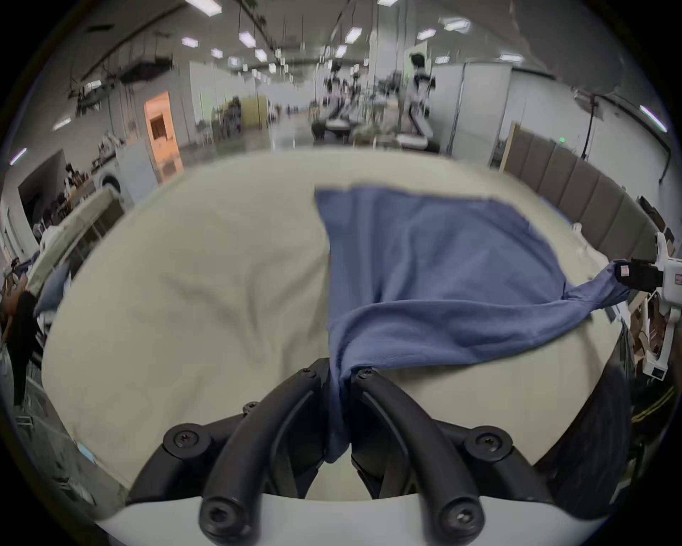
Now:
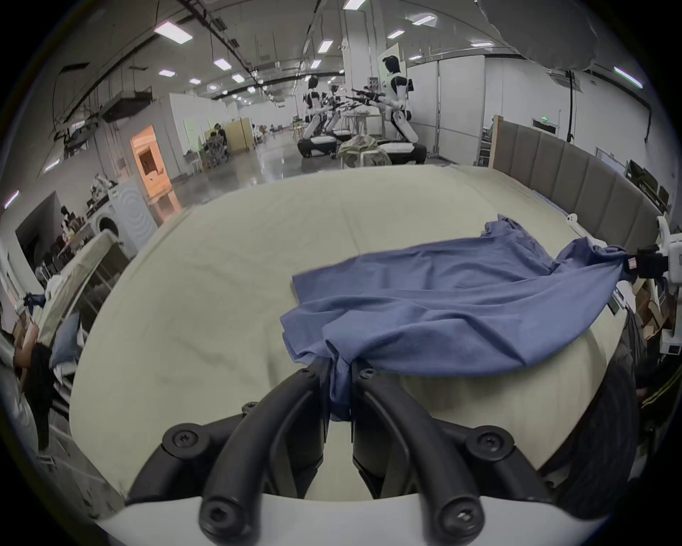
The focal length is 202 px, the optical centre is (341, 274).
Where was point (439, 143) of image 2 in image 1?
[453, 143]
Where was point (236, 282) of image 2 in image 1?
[234, 226]
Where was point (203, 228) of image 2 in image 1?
[208, 183]
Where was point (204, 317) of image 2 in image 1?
[194, 255]
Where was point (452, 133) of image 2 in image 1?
[467, 136]
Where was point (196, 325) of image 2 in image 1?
[184, 262]
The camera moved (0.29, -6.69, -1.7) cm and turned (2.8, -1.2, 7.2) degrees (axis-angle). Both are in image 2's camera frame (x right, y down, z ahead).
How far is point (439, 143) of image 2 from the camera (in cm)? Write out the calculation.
Match in image 1: (453, 143)
Lens distortion: too large to triangulate
Depth by eye ≈ 269.6 cm
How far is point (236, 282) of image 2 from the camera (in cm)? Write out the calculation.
Match in image 1: (234, 226)
Lens distortion: too large to triangulate
Depth by eye ≈ 37.5 cm
